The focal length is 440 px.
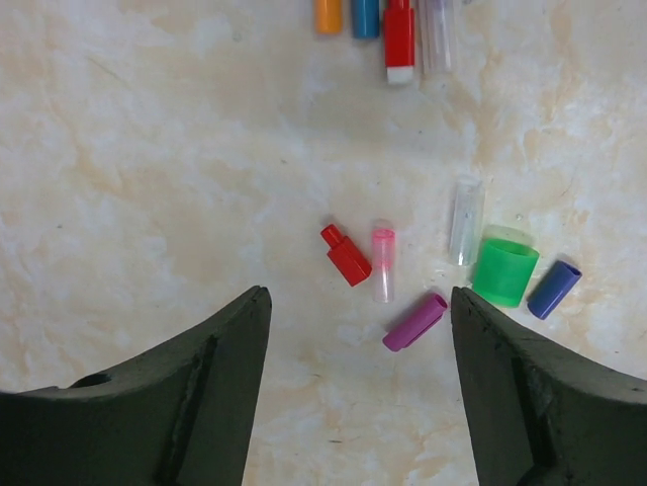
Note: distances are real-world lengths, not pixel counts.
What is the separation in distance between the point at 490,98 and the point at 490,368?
0.139 meters

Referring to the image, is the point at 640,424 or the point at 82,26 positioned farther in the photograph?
the point at 82,26

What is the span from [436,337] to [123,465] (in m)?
0.210

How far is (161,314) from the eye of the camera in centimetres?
29.7

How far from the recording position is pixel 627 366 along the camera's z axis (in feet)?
0.733

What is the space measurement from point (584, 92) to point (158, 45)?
0.678 ft

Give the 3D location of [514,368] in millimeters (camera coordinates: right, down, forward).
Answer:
(39, 25, 85)

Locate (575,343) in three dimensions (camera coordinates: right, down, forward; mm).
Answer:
(138, 55, 227)

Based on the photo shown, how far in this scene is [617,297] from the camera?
0.693ft

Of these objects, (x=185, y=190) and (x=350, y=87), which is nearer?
(x=350, y=87)

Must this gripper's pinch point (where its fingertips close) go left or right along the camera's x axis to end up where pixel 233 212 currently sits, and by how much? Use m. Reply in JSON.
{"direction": "left", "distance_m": 0.063}

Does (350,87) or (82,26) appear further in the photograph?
(82,26)

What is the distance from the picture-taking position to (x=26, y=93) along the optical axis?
26.0 cm

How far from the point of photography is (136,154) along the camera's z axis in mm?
255

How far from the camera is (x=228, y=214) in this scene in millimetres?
254

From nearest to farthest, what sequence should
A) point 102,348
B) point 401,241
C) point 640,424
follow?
point 640,424, point 401,241, point 102,348

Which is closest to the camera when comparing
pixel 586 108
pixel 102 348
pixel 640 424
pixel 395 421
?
pixel 640 424

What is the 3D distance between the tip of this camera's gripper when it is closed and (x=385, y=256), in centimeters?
8.4

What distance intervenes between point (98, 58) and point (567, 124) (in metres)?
0.239

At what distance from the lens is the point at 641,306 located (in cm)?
21.0

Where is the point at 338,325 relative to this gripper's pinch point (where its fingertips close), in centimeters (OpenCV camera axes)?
(-0.3, 3.0, 11.4)

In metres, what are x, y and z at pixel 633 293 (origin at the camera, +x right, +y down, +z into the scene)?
(0.158, 0.026, 0.208)

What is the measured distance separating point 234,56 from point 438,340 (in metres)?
0.188

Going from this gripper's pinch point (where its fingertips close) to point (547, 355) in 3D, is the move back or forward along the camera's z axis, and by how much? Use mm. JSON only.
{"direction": "back", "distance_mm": 65}

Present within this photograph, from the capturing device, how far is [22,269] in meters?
0.315

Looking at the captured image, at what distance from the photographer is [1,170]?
286 mm

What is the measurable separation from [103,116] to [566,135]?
24.2 centimetres
